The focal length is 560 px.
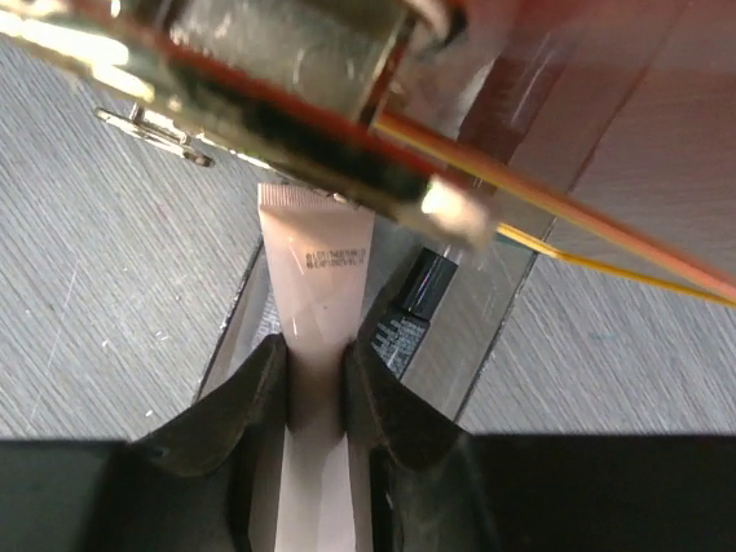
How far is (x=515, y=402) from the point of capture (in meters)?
0.25

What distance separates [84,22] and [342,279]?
73 millimetres

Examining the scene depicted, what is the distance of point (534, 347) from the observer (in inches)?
9.67

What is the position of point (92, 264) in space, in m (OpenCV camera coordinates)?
(-0.110, -0.005, 0.216)

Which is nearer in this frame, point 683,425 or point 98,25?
point 98,25

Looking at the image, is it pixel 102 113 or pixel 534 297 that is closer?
pixel 102 113

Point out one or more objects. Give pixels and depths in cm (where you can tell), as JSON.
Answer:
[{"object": "pinkish tube", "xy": [316, 272], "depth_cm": 12.3}, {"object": "black tube", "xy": [415, 307], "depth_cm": 22.4}, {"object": "pulled-out clear drawer", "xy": [506, 304]}]

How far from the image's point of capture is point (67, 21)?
0.07 meters

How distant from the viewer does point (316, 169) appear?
73 millimetres

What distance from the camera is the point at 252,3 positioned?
71mm

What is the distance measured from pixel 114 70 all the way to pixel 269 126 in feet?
0.07

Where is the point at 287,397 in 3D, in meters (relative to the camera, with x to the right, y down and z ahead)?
(-0.018, 0.027, 0.125)

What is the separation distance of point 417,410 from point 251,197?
15.0 cm

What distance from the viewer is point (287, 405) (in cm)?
12.5

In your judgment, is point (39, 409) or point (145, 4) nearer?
point (145, 4)

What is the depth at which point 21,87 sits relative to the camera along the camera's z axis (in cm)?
20.2

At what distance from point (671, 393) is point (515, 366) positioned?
73 mm

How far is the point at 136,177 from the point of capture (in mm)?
213
